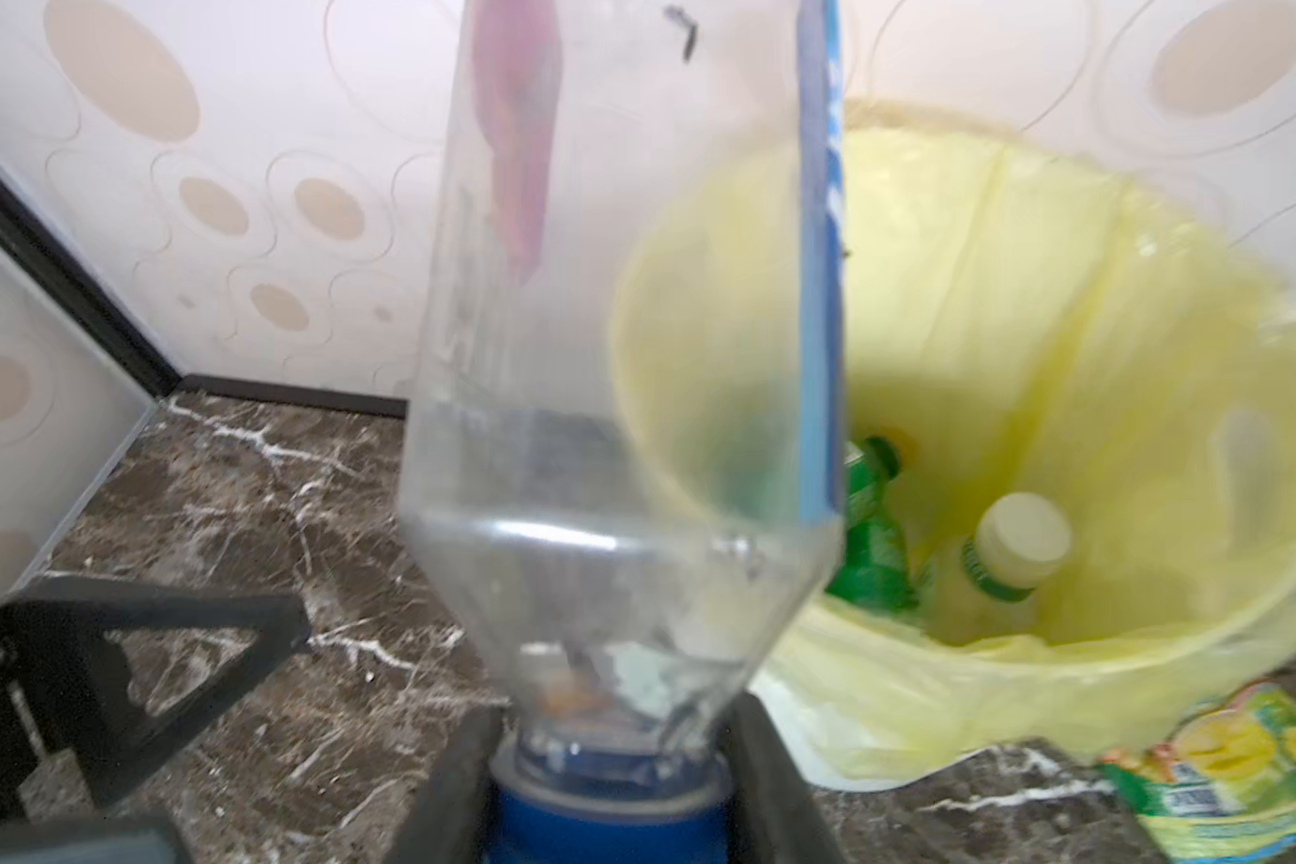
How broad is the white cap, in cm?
4.6
